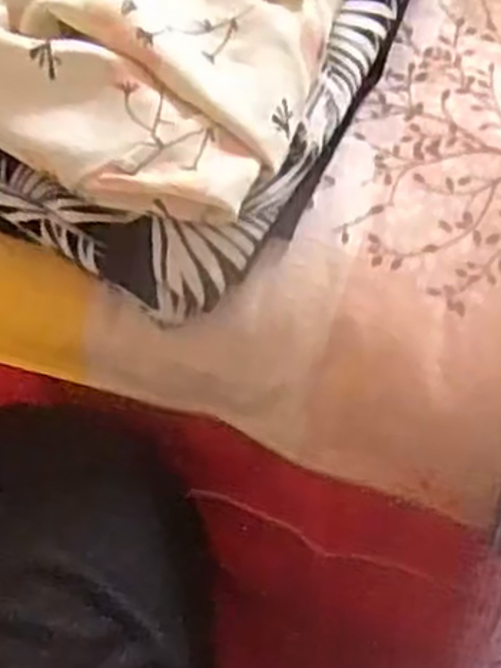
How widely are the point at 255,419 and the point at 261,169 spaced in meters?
0.115

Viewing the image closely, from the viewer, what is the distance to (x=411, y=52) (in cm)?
49.2

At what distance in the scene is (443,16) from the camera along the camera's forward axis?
19.70 inches

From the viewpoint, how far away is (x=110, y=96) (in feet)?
1.369

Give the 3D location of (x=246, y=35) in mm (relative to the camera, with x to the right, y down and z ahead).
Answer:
(-1, -129, 440)

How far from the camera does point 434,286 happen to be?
0.437m

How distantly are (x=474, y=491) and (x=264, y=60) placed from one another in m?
0.210

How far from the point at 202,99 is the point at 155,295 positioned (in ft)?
0.274

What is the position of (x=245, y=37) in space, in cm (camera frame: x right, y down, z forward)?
(-0.1, -12.7, 43.9)

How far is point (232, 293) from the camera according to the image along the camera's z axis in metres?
0.449

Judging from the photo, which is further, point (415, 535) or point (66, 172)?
point (415, 535)

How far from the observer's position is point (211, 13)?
442 millimetres

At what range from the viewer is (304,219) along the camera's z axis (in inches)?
17.87

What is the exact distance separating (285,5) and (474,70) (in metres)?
0.101

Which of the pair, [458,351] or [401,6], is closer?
[458,351]

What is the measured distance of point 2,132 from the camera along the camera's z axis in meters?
0.417

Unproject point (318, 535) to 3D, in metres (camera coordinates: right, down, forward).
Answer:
(0.035, 0.103, 0.498)

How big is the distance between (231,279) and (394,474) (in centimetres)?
11.6

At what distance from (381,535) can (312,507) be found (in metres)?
0.038

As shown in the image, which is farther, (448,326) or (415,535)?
(415,535)

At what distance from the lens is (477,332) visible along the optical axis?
43.2cm
